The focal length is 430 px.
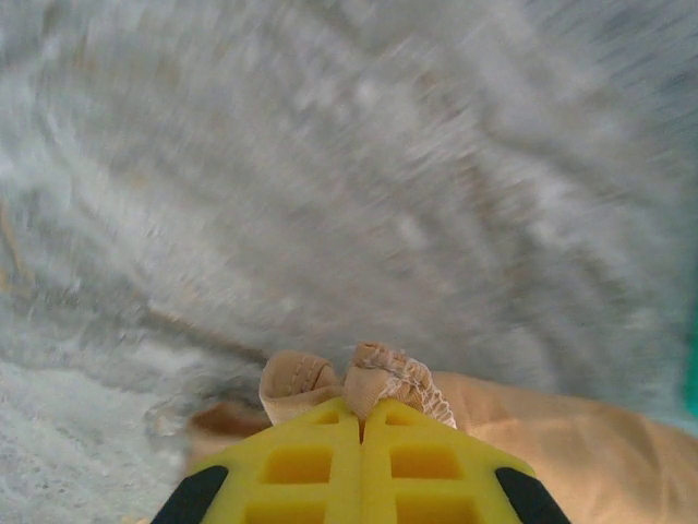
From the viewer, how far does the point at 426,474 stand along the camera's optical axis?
0.072 meters

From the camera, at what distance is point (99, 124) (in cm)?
24.8

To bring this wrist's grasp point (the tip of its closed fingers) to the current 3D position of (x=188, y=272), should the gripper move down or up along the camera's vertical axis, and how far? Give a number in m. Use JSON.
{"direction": "up", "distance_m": 0.029}

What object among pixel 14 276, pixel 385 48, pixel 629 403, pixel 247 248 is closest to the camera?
pixel 14 276

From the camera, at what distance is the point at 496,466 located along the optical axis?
0.207 feet

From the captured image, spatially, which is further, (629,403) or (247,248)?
(629,403)

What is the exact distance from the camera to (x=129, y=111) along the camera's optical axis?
0.838 feet

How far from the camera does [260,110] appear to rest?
29.2 cm

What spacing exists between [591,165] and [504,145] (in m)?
0.125

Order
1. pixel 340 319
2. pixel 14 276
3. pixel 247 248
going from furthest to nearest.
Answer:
pixel 340 319
pixel 247 248
pixel 14 276

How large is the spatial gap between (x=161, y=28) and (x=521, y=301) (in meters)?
0.352

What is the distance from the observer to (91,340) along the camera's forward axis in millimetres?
240

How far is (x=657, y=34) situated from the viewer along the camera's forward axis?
431 millimetres

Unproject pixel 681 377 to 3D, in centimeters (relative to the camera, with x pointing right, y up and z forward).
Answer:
(38.3, -13.4, 49.6)

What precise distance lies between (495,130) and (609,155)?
166 mm

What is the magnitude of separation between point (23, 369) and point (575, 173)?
0.477 meters

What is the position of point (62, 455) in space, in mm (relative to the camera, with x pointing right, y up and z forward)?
(-159, -105, 231)

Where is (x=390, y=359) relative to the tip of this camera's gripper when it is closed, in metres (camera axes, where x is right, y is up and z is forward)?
(0.007, 0.013, 0.004)

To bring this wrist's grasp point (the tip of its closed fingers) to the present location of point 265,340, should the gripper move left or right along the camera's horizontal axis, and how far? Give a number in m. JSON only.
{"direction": "left", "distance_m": 0.060}

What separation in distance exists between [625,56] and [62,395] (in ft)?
1.947

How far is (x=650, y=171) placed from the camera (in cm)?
49.4

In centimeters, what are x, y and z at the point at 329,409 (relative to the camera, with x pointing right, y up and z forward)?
(-0.5, -2.9, 8.3)

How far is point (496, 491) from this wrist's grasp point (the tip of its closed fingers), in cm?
4.0

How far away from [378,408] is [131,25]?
0.932 ft

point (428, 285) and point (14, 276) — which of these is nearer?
point (14, 276)

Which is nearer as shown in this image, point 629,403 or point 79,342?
point 79,342

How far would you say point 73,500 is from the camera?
232 mm
